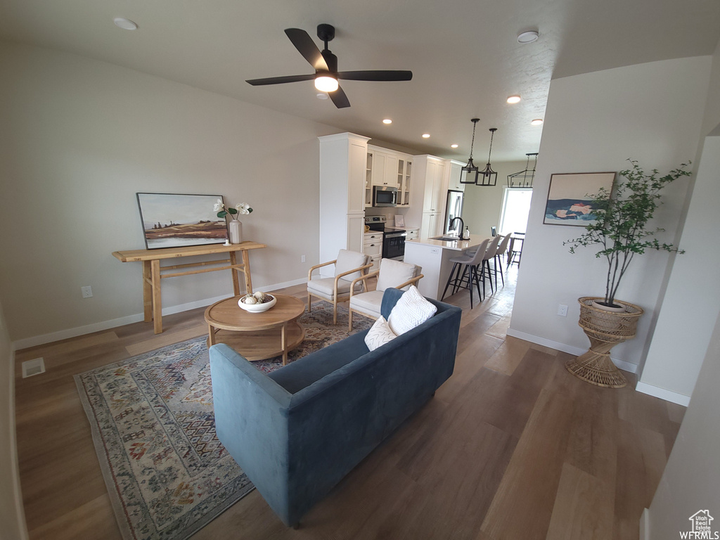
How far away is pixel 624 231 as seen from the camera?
223cm

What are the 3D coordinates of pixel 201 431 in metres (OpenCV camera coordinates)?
(-1.00, 1.02, 1.78)

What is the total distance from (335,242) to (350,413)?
12.4 feet

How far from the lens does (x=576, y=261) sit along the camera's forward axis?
2.72 metres

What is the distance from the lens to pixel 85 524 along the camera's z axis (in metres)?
1.26

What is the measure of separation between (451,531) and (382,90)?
354cm

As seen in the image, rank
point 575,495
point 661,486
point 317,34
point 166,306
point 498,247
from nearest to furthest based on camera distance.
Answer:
point 661,486 < point 575,495 < point 317,34 < point 166,306 < point 498,247

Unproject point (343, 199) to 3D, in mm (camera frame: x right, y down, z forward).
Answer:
(-271, -1159, 4645)

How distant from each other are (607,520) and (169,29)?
3990 mm

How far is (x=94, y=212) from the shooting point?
9.14ft

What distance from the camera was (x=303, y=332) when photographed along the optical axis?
2770 millimetres

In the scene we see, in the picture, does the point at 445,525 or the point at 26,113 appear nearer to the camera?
the point at 445,525

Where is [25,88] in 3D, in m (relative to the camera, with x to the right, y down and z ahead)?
(-2.79, -1.51, 2.36)

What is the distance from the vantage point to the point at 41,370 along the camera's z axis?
2303 millimetres

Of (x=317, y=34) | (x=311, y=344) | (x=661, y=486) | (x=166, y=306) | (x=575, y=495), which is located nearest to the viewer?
(x=661, y=486)

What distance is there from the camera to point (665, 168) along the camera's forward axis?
227cm

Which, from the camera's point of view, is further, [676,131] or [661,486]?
[676,131]

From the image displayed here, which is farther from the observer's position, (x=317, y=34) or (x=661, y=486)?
(x=317, y=34)

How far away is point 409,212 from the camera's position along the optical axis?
21.6ft

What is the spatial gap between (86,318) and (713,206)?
17.7 ft

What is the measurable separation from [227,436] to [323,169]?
4.14 meters

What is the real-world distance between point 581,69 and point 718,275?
189 cm

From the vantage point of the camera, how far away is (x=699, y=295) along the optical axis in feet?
6.66
